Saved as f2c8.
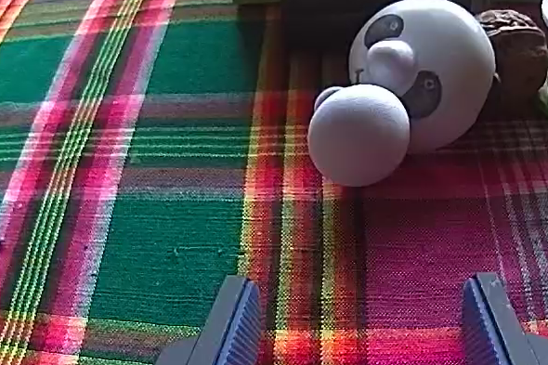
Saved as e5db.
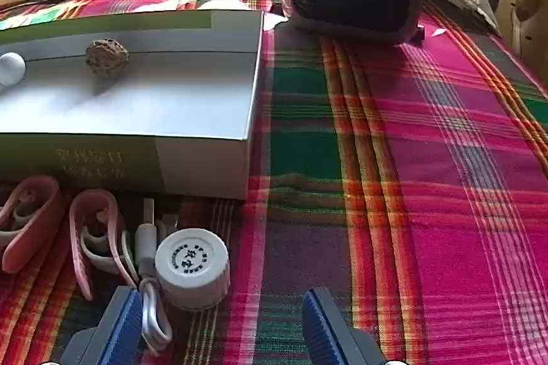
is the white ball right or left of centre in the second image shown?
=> Left
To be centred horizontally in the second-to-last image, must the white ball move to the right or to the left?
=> Left
